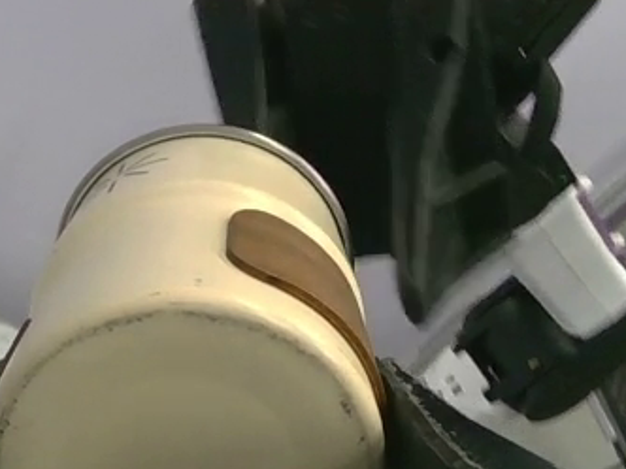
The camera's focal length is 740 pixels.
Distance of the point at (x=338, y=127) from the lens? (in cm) Around 24.7cm.
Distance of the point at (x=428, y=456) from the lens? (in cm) Around 9.8cm.
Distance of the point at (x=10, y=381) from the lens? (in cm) Around 10.2cm.
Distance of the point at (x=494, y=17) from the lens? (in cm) Around 30.5cm.
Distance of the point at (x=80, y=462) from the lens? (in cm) Around 10.6cm.
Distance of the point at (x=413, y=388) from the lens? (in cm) Around 12.2cm.
